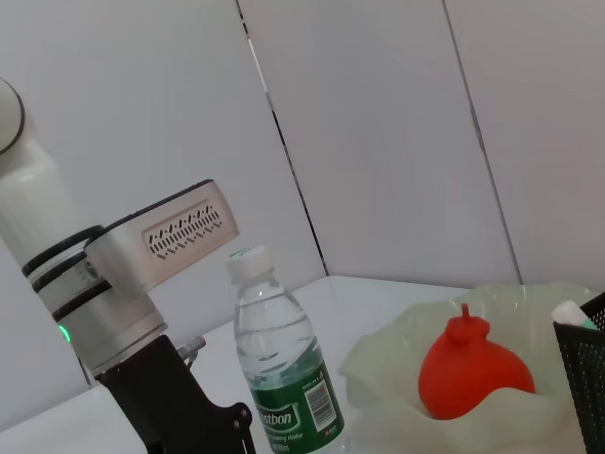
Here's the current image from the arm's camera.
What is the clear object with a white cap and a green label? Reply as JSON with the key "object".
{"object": "water bottle"}

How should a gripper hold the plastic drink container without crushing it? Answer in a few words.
Grip its sides gently and evenly.

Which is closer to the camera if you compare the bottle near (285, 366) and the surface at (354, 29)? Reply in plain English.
Looking at the bottle near (285, 366) and the surface at (354, 29), the camera sits closer to the bottle near (285, 366).

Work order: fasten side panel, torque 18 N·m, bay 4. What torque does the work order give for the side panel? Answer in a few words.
18 N·m

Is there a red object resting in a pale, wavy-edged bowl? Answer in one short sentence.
Yes, a red object is resting in the pale bowl.

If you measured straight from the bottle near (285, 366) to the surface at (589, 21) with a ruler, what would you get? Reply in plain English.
The straight-line distance between the bottle near (285, 366) and the surface at (589, 21) is 15.0 inches.

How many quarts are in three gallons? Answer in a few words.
12 quarts

